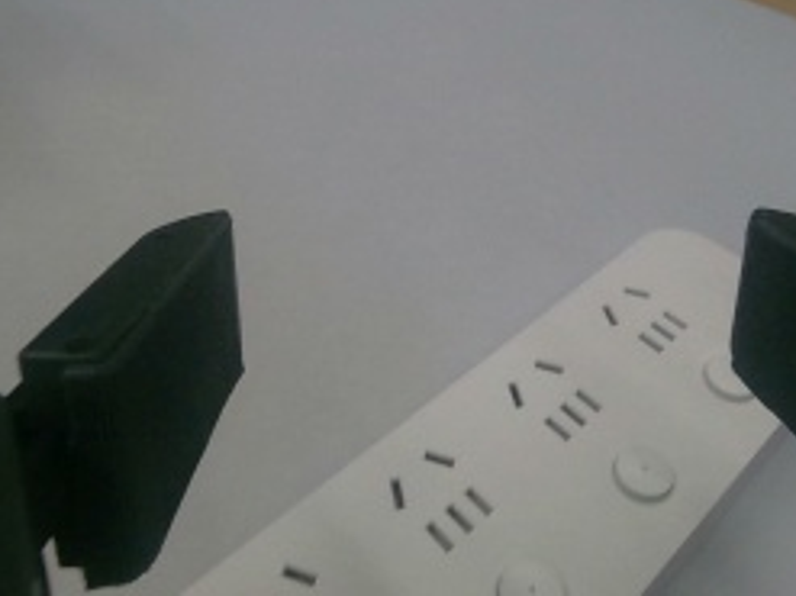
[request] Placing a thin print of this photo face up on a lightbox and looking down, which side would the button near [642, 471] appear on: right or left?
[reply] right
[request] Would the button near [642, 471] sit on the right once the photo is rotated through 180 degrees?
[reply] no
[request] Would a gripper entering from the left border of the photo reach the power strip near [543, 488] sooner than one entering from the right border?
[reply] no
